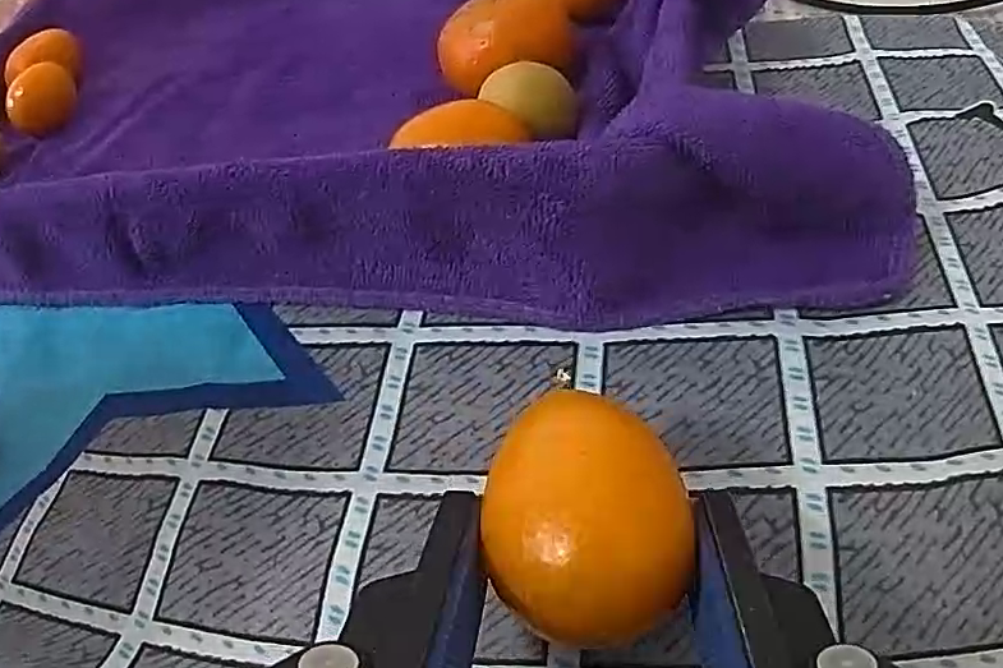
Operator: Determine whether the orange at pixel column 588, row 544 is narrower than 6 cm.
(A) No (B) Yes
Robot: B
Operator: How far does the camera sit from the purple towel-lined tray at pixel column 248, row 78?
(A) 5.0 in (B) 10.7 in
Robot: B
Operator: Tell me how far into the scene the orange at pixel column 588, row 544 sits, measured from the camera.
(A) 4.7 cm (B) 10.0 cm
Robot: B
